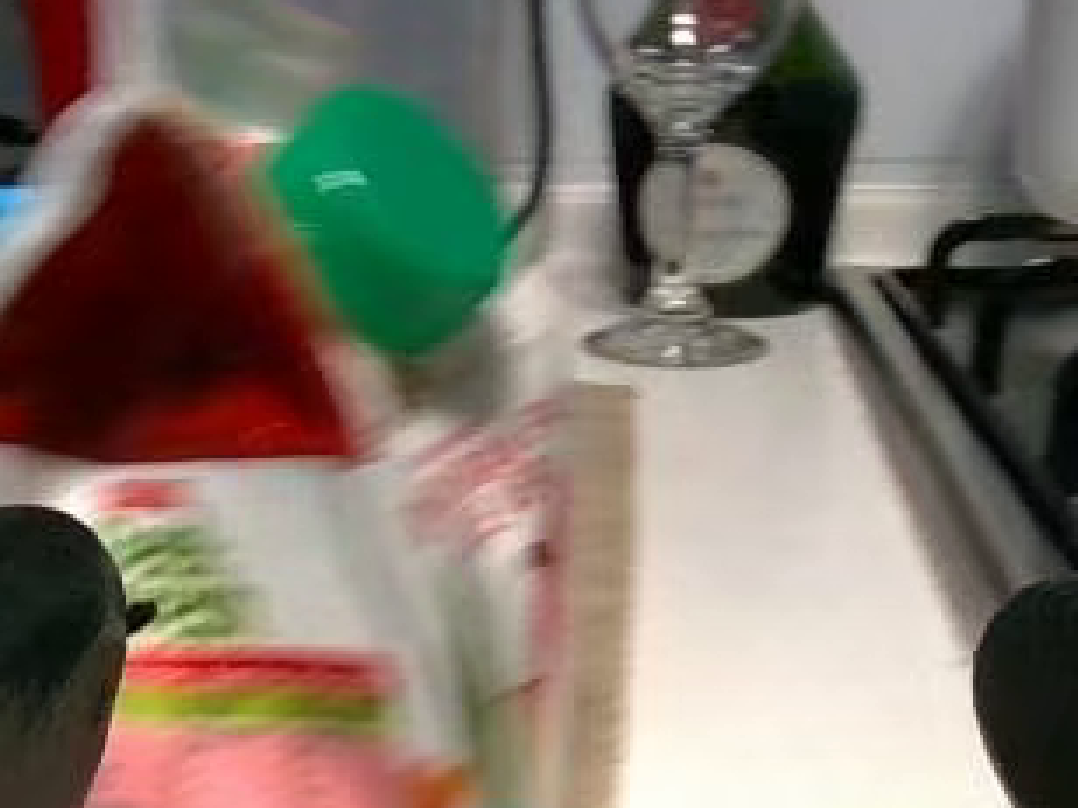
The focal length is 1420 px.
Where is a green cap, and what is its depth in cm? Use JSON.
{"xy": [386, 197], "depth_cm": 14.0}
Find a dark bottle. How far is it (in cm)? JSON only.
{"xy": [768, 169], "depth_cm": 50.5}
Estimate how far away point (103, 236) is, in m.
0.132
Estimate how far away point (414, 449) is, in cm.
14.2
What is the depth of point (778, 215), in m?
0.514
